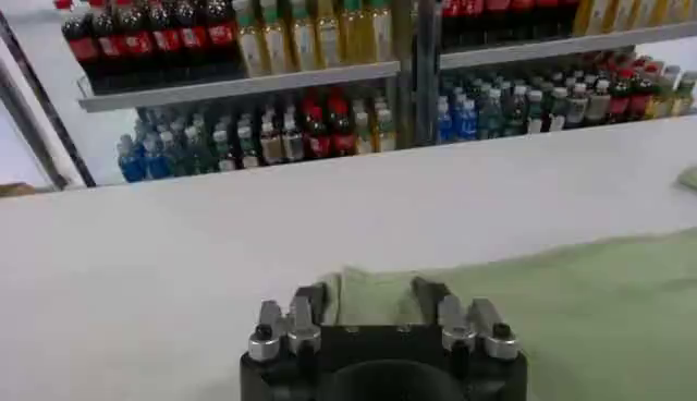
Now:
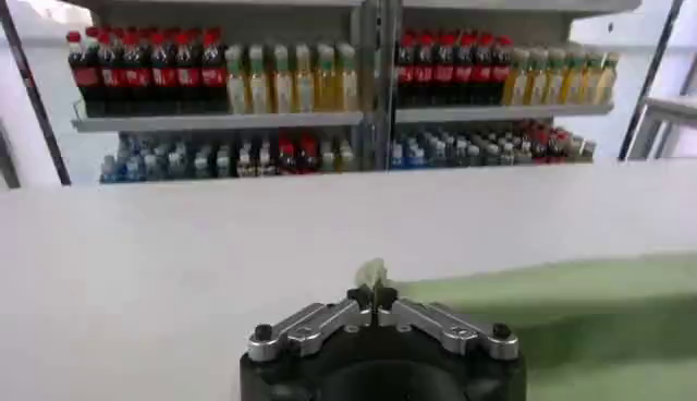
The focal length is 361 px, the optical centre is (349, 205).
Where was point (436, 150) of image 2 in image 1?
[489, 100]
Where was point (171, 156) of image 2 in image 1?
[188, 131]
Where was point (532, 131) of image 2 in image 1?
[608, 66]
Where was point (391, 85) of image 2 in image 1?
[433, 24]
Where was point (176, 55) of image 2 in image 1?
[178, 12]
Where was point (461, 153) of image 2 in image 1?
[520, 100]
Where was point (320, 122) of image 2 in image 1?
[350, 77]
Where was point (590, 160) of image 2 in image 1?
[688, 98]
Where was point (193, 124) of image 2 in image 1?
[206, 93]
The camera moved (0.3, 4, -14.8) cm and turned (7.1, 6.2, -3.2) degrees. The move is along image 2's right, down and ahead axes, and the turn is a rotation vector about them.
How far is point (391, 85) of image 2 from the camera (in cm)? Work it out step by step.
In image 1: (433, 24)
Lens distortion: small
Corrected for the turn = (433, 24) rotated by (-7.1, -6.2, 3.2) degrees = (398, 83)
Disparity in x = 398 - 391 = 7 px, too small to triangulate
Depth ~ 110.6 cm
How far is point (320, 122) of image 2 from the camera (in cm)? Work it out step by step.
In image 1: (350, 77)
Lens distortion: small
Corrected for the turn = (350, 77) rotated by (-7.1, -6.2, 3.2) degrees = (317, 124)
Disparity in x = 317 - 320 = -3 px, too small to triangulate
Depth ~ 120.5 cm
